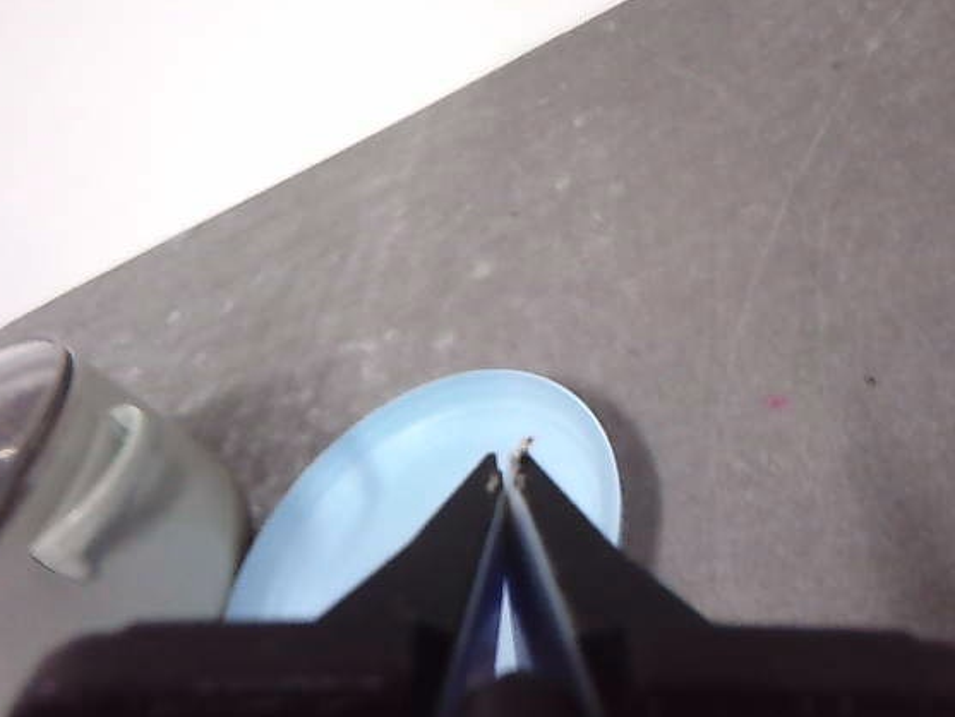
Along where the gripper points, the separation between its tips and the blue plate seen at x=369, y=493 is 23.3cm.
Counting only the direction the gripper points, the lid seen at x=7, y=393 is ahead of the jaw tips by 27.6cm.
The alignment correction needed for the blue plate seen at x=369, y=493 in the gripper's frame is 7.2cm to the left and 15.9cm down.
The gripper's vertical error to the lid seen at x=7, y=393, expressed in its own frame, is 12.1cm down.
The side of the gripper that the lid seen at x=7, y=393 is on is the left.
